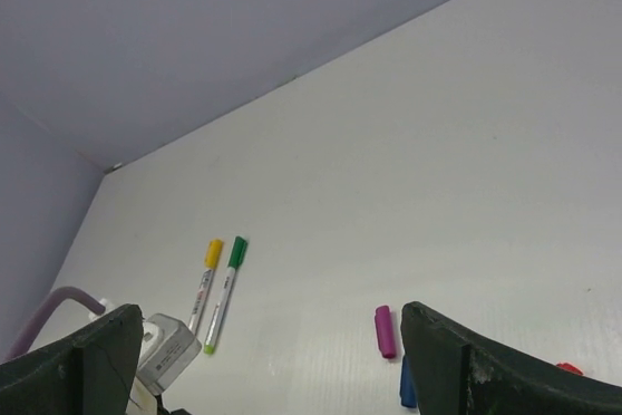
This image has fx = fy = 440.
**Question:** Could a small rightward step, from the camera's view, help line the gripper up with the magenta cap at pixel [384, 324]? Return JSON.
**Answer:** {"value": "yes"}

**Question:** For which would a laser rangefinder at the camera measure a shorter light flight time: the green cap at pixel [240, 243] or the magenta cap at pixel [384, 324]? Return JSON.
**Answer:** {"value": "the magenta cap"}

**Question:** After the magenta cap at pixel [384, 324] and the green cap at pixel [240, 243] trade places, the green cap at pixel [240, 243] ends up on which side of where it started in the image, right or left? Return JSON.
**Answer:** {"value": "right"}

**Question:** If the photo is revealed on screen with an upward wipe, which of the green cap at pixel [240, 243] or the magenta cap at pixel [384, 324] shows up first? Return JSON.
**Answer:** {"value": "the magenta cap"}

